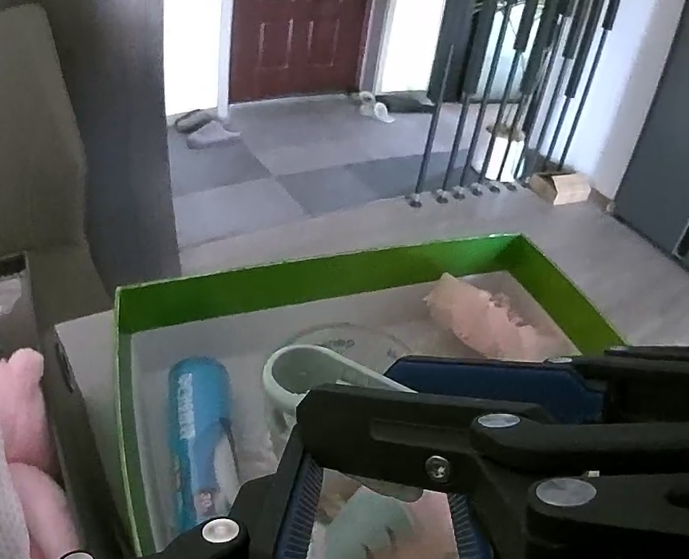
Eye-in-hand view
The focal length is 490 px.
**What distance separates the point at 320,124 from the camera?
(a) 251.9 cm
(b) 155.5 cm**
a

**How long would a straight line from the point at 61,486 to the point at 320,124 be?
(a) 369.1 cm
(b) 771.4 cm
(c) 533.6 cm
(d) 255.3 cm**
d

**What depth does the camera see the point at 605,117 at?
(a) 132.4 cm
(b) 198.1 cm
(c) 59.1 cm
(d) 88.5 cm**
b

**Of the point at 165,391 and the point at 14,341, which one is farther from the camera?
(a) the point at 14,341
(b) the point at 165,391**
b

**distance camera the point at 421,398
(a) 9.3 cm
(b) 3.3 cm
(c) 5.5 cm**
a

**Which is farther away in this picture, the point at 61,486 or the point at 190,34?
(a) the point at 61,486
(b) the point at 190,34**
b

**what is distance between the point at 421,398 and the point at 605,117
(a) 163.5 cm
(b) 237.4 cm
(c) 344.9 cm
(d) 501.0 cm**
b

